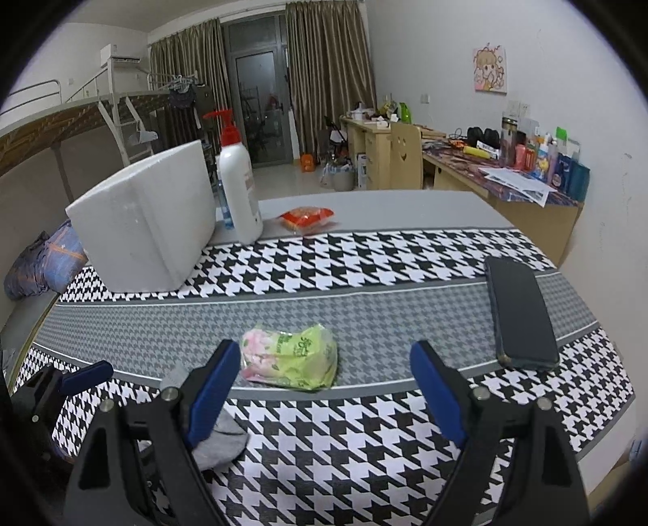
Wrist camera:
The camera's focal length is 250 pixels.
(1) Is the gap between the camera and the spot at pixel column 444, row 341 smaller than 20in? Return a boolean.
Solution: True
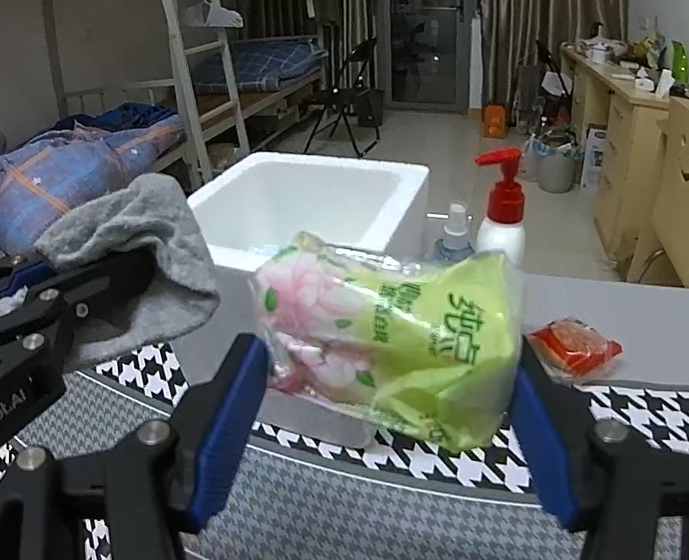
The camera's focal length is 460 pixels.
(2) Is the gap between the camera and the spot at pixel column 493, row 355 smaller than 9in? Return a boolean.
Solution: True
